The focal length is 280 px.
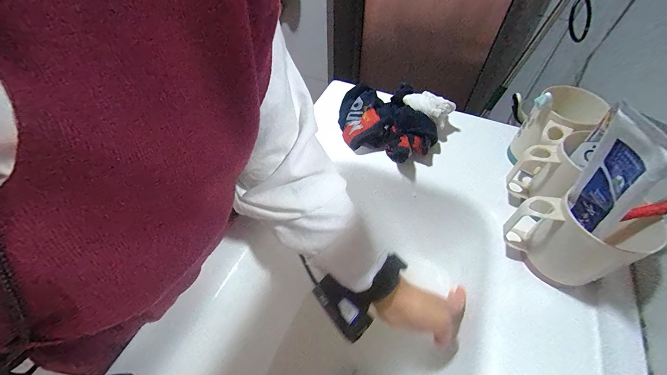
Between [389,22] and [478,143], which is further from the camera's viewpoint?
[389,22]

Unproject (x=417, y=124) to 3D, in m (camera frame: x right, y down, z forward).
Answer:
(0.128, -0.096, 0.431)

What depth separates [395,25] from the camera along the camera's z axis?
1228 millimetres

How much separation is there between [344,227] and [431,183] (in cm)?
20.4

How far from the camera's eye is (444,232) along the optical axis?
43.5cm

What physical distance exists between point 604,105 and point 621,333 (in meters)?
0.252

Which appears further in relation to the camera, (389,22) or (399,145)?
(389,22)

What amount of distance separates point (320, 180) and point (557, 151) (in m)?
0.273

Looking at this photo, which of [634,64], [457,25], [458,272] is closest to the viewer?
[458,272]

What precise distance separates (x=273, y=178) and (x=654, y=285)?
394 mm

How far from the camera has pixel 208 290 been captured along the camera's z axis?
34.8cm

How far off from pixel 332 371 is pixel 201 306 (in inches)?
8.48

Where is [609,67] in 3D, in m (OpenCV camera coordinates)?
(0.580, -0.252, 0.594)

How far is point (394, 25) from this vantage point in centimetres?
123.4

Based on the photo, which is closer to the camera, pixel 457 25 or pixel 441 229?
pixel 441 229

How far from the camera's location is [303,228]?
297 millimetres

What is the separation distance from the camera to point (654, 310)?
1.002ft

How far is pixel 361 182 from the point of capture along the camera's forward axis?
18.54 inches

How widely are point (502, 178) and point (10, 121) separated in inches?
18.25

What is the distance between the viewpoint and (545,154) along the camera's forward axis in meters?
0.329

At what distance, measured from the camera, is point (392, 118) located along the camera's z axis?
45.2 cm

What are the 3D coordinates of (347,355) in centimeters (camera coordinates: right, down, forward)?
(2.1, 25.2, 42.3)

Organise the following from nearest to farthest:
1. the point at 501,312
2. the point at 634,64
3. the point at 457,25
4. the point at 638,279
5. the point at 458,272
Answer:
the point at 638,279
the point at 501,312
the point at 458,272
the point at 634,64
the point at 457,25
